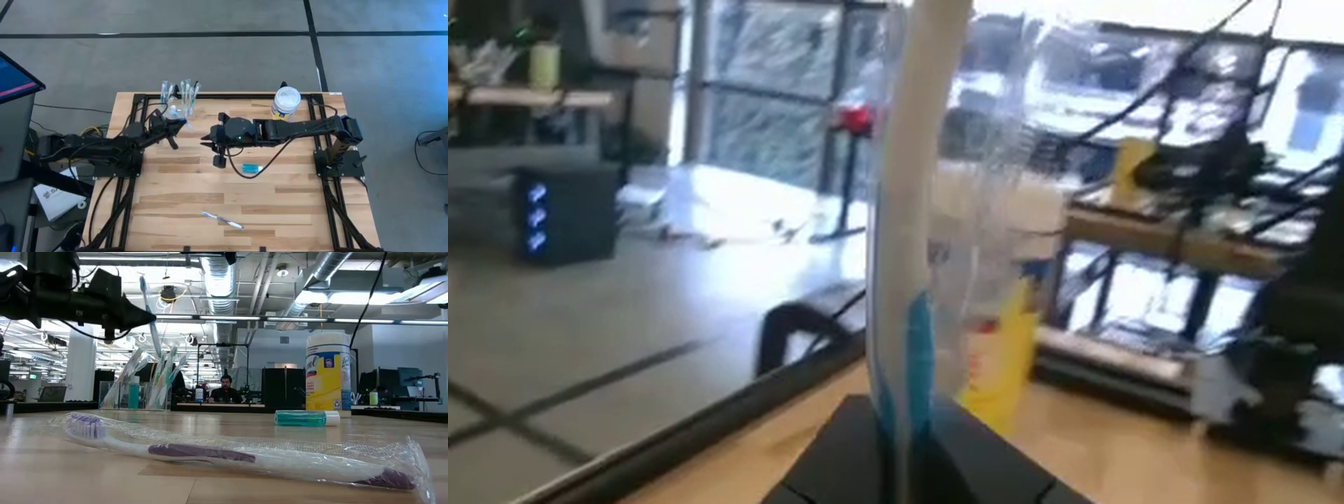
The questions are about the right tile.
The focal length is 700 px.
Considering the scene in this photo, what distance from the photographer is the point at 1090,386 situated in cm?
70.3

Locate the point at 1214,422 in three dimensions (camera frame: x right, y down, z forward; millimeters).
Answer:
(285, 155, 643)

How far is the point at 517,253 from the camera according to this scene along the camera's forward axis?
3691 millimetres

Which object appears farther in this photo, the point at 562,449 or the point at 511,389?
the point at 511,389

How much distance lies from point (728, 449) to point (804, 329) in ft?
0.672

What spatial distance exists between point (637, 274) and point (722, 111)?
1823 mm

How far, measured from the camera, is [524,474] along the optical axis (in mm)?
1833

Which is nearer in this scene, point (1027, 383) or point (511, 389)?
point (1027, 383)

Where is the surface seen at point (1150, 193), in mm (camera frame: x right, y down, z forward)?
(680, -153, 1966)

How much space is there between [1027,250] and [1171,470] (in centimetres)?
23.2

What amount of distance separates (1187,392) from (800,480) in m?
0.710

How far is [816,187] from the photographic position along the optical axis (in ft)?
17.118

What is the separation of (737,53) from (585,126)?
1414 mm

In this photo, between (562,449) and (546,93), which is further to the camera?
(546,93)

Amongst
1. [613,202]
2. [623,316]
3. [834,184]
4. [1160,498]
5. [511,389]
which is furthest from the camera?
[834,184]

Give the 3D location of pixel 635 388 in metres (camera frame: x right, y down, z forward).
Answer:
(-0.951, 0.496, 2.451)

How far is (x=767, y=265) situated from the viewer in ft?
13.993

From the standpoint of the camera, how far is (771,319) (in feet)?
2.264

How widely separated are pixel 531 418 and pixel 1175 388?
2.052 metres

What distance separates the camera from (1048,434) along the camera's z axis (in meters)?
0.600

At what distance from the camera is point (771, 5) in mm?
4985

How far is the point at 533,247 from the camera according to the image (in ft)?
11.459

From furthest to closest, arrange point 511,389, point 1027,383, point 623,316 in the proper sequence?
point 623,316 → point 511,389 → point 1027,383
